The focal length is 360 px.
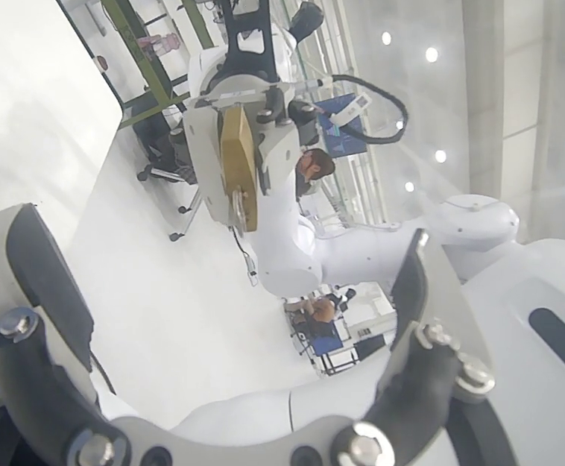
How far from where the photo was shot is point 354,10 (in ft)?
15.914

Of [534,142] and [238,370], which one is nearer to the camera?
[238,370]

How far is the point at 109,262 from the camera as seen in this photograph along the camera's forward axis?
1541mm

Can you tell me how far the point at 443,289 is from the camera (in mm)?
102

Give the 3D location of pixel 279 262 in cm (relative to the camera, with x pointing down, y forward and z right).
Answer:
(4.4, 53.4, -0.5)

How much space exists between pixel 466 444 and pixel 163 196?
2.623 m

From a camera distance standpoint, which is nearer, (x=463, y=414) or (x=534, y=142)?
(x=463, y=414)

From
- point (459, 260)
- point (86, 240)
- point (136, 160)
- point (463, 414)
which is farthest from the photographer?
point (136, 160)

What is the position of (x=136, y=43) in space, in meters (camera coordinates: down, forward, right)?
(-0.872, 1.520, -0.666)

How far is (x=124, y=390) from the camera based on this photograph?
52.07 inches

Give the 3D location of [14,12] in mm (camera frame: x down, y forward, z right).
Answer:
(-268, 373, -324)

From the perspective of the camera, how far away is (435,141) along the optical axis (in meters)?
5.094

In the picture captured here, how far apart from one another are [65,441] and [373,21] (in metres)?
5.748

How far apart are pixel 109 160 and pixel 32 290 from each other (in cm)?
202.5

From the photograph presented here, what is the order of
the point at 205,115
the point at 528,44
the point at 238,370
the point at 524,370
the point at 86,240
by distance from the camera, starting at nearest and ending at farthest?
the point at 205,115 < the point at 524,370 < the point at 86,240 < the point at 238,370 < the point at 528,44

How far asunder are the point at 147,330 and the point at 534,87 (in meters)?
4.592

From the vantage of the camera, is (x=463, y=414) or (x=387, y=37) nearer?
(x=463, y=414)

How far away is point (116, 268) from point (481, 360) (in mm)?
1697

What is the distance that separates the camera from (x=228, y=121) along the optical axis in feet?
0.479

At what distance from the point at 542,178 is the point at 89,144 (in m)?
5.225

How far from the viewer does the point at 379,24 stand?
15.677ft

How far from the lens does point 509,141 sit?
14.216 feet

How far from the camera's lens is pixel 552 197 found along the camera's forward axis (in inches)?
172.99
